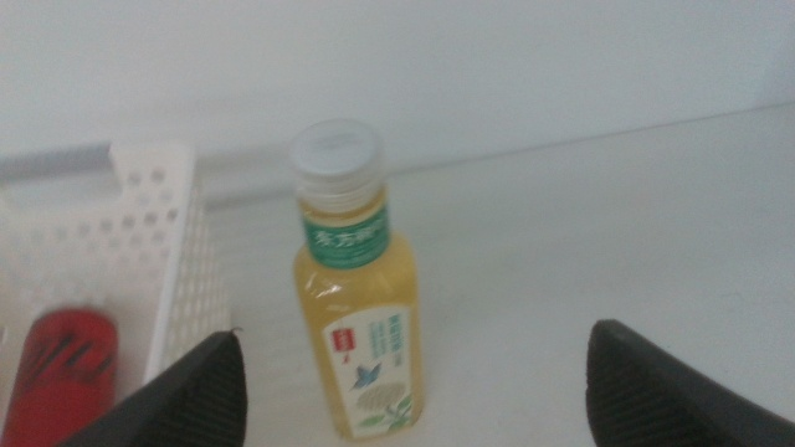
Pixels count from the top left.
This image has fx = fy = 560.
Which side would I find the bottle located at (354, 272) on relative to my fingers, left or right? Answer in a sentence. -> For alignment with the bottle located at (354, 272), the direction of travel is left.
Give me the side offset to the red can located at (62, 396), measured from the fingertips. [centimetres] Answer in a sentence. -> The TCP must translate sideways to align with the red can located at (62, 396), by 19.1 cm left.
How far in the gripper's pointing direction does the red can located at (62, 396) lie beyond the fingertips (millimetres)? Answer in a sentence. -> Looking down the gripper's axis, the fingertips are behind the red can located at (62, 396) by 160 mm.
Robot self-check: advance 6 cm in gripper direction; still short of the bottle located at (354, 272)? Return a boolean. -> true
